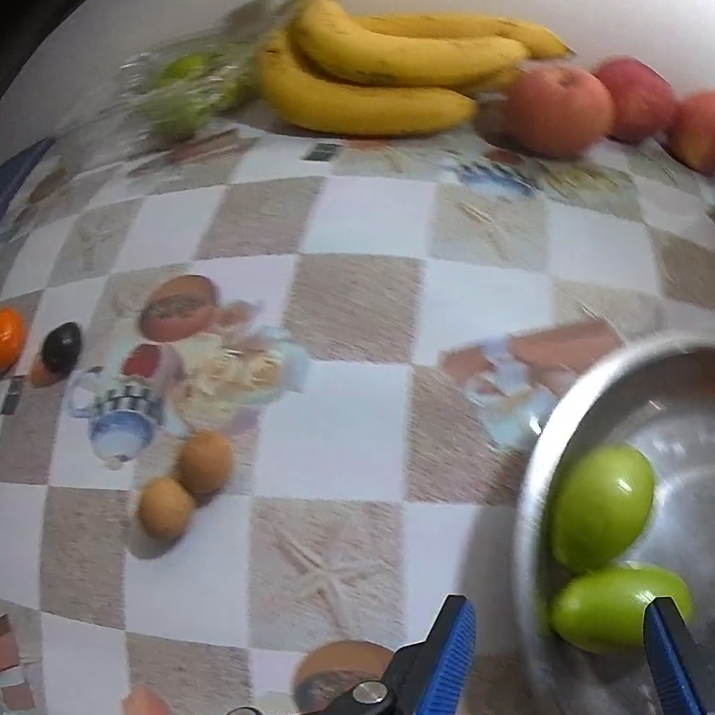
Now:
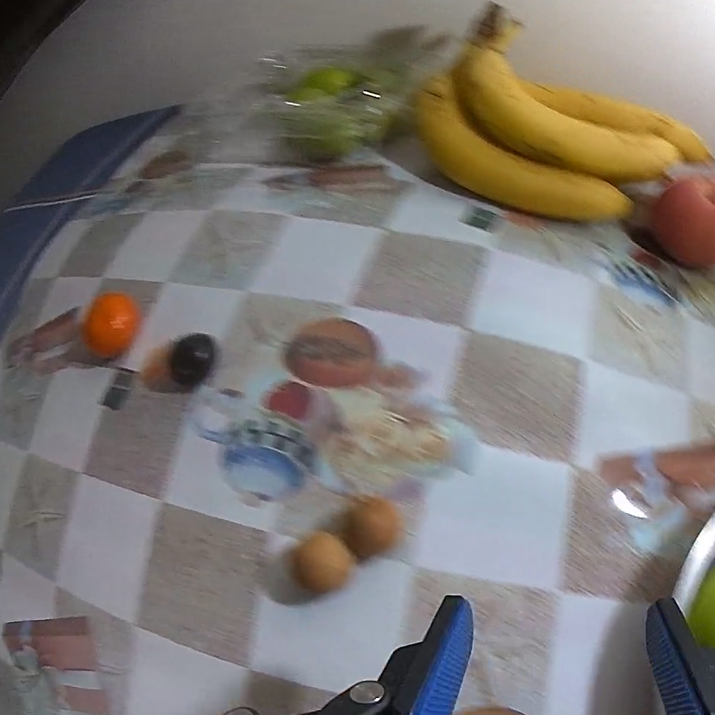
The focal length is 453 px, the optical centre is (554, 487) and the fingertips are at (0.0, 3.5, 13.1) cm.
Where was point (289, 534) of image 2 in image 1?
[142, 488]
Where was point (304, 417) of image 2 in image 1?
[153, 374]
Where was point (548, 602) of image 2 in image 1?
[393, 515]
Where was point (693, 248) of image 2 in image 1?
[548, 135]
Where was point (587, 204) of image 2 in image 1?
[430, 114]
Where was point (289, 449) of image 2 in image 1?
[141, 407]
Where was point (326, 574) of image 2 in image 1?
[165, 517]
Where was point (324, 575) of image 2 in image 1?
[163, 518]
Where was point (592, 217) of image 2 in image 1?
[439, 126]
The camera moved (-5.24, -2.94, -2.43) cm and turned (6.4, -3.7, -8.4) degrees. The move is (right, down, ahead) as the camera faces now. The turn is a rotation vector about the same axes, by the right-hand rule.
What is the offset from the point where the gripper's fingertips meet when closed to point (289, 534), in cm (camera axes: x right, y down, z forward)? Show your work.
Match in image 1: (142, 488)
Lens distortion: too large to triangulate
Depth by eye ≈ 17.2 cm
Right of the camera ≈ -11.5 cm
Down from the camera ≈ 2.1 cm
Offset = (right, down, depth) - fingertips = (-11.5, 2.1, 17.2) - (0.0, 3.5, 13.1) = (-11.5, -1.4, 4.1) cm
Between the fingers? no
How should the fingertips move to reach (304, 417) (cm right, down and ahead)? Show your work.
Match in image 1: (153, 374)
Lens distortion: too large to triangulate
Depth by eye ≈ 18.7 cm
Right of the camera ≈ -11.7 cm
Down from the camera ≈ -3.3 cm
Offset = (right, down, depth) - fingertips = (-11.7, -3.3, 18.7) - (0.0, 3.5, 13.1) = (-11.7, -6.8, 5.6) cm
Between the fingers? no
